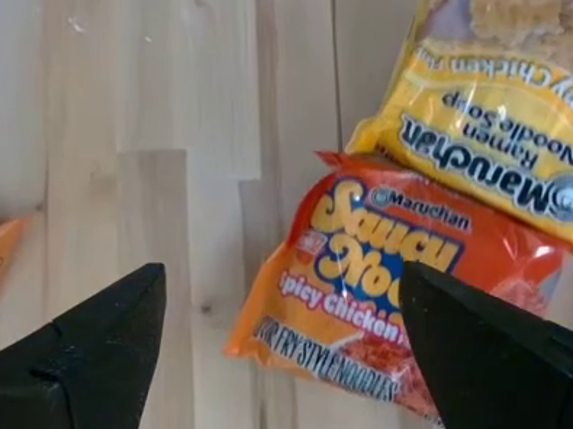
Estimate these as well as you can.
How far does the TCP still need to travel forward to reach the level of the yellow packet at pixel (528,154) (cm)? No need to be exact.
about 12 cm
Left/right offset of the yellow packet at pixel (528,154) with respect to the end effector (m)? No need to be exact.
0.12 m right
